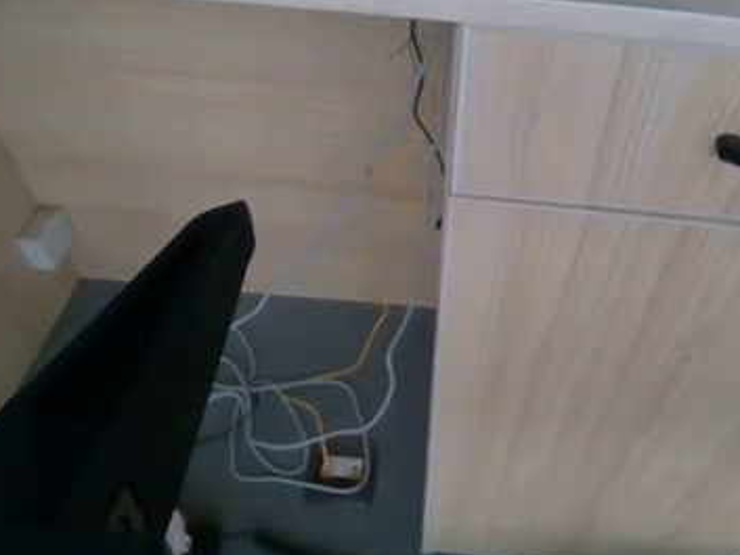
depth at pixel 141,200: 1.220 meters
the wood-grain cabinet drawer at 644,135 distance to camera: 0.405 meters
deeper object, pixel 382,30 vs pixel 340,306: pixel 340,306
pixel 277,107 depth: 1.024 meters
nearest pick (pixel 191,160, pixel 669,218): pixel 669,218
